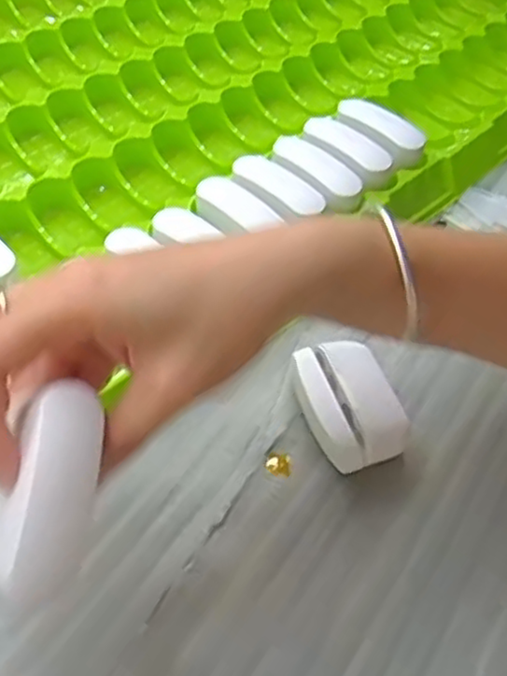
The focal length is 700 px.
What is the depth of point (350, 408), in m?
0.327
